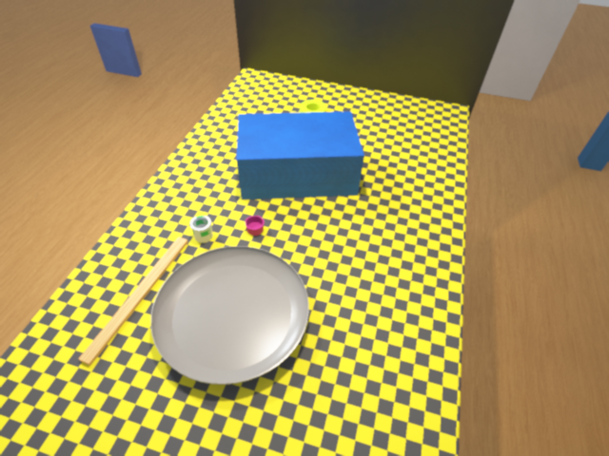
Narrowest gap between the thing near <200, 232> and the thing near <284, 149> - 0.087 metres
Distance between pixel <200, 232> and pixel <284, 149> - 0.201 metres
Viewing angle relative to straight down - 42 deg
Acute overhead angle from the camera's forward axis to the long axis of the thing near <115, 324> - 20 deg
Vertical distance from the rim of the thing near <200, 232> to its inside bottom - 0.031 metres
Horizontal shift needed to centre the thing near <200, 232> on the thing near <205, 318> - 0.164 metres
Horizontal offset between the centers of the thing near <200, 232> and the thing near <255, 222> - 0.087 metres
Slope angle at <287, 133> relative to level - 0 deg
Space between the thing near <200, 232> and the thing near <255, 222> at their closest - 0.055 metres
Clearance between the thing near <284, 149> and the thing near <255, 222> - 0.058 metres
